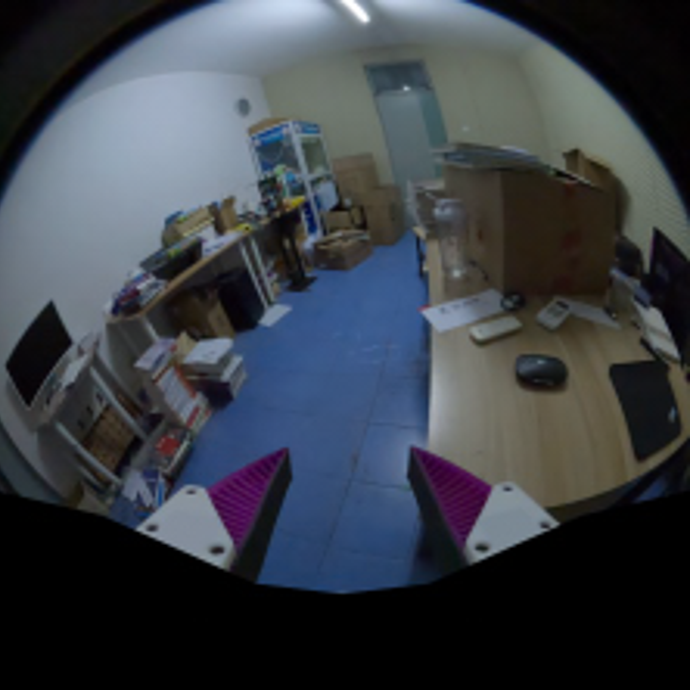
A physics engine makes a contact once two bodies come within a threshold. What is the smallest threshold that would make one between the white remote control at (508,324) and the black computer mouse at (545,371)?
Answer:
3.2 inches.
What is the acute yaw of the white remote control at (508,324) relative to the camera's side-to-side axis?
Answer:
11°.
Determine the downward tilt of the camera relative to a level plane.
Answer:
37°.
